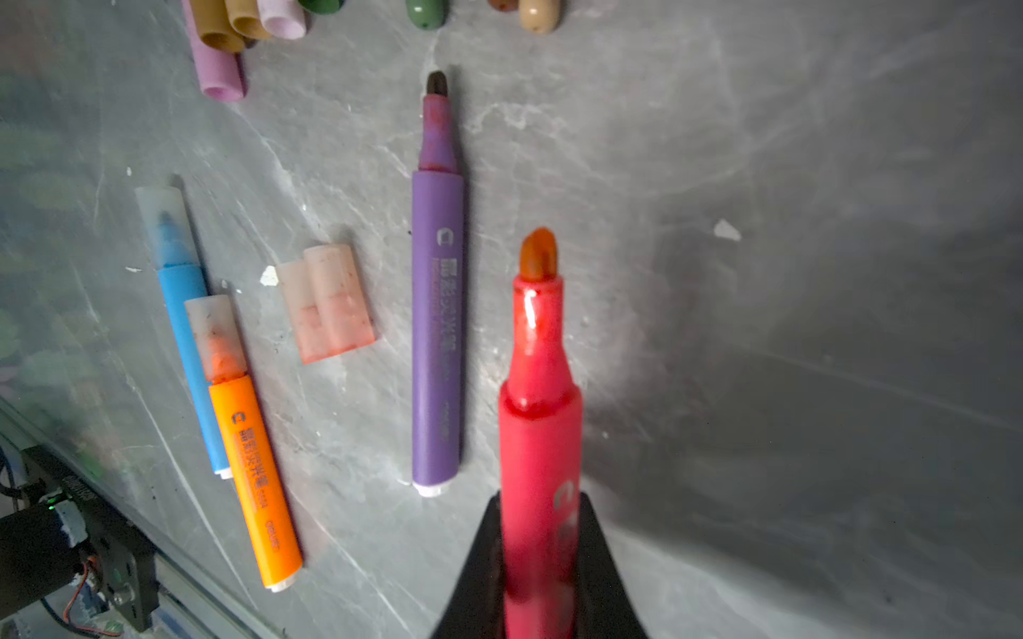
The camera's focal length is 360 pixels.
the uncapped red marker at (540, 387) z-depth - 5.6 cm
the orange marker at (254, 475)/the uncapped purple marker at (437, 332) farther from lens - the orange marker
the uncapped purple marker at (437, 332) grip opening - 1.6 cm
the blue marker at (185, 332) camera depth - 16.7 cm
